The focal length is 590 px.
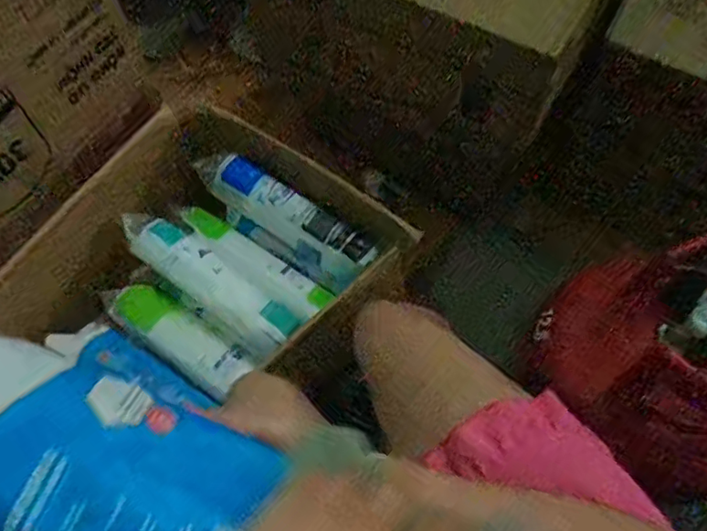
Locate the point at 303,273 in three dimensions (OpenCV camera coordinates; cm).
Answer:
(-7.2, 1.2, 84.9)

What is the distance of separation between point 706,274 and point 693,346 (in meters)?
0.10

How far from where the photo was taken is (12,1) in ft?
2.36

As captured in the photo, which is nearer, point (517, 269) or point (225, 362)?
point (517, 269)

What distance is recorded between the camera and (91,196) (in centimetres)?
81.0

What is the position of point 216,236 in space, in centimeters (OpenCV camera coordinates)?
(-20.3, -4.3, 86.3)

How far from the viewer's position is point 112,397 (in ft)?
0.85

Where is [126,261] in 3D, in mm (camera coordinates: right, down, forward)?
(-327, -5, 841)

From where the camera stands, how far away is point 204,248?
0.80 metres

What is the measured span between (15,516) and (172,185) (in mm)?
656

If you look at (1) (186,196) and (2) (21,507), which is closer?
(2) (21,507)

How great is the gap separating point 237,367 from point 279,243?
187 millimetres

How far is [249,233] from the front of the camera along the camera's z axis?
2.813 feet

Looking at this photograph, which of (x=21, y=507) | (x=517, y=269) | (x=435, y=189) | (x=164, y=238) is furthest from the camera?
(x=164, y=238)

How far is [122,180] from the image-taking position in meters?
0.83

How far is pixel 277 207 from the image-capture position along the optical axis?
838 mm

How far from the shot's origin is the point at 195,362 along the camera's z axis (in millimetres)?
795

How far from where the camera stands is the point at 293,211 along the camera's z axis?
831mm

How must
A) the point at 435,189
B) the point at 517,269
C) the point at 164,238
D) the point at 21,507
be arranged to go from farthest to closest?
the point at 164,238, the point at 435,189, the point at 517,269, the point at 21,507

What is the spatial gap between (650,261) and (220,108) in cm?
57.6

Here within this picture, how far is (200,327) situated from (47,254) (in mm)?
222

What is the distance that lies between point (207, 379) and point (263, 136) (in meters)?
0.34

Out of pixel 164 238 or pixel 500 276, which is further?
pixel 164 238
